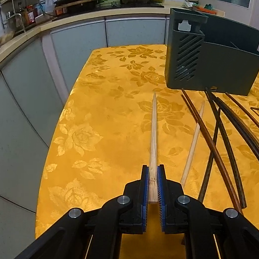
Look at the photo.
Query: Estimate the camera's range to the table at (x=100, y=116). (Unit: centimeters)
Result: 27 cm.
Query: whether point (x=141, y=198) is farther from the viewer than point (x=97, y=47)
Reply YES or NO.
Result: NO.
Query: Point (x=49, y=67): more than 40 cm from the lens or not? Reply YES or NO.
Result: YES.
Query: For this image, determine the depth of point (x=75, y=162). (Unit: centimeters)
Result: 21 cm.
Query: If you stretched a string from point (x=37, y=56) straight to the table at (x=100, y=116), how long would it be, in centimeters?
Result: 86 cm.
